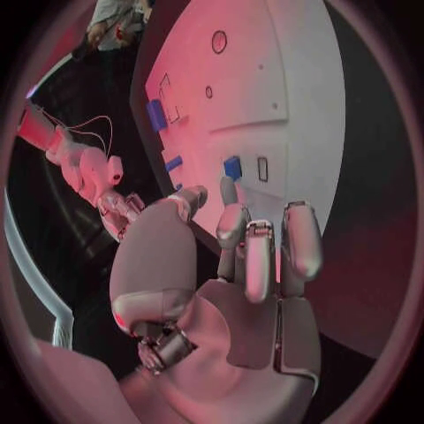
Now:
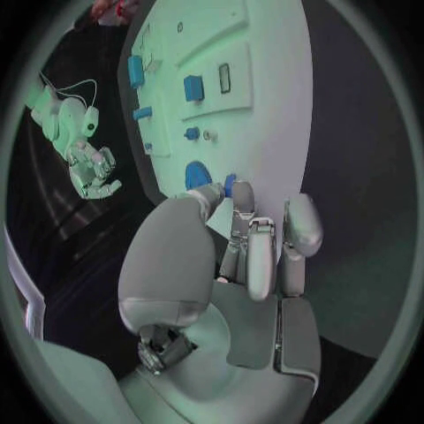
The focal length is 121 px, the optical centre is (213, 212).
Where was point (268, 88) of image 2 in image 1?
[299, 186]
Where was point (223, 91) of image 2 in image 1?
[260, 178]
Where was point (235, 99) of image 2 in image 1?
[271, 189]
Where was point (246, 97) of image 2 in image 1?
[281, 191]
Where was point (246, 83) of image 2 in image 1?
[282, 179]
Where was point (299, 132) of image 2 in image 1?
[318, 221]
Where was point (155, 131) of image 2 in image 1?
[185, 177]
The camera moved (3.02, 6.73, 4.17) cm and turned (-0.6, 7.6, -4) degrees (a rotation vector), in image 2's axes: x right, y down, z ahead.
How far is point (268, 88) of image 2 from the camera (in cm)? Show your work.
In image 1: (299, 186)
Lens distortion: too large to triangulate
Depth ~ 7.5 cm
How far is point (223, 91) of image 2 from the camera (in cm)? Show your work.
In image 1: (260, 178)
Lens distortion: small
With the camera's turn undone = (260, 178) rotated by (0.6, -7.6, 4) degrees = (245, 181)
Disparity in y = 181 - 91 = 90 px
Pixels from centre = 181 - 212 = -31 px
Depth = (focal length * move down - pixels from centre * move ahead) / disparity = (121 * 6.73 - (-31) * 4.17) / 90 = (814.33 - (-129.27)) / 90 = 943.6 / 90 = 10.5 cm
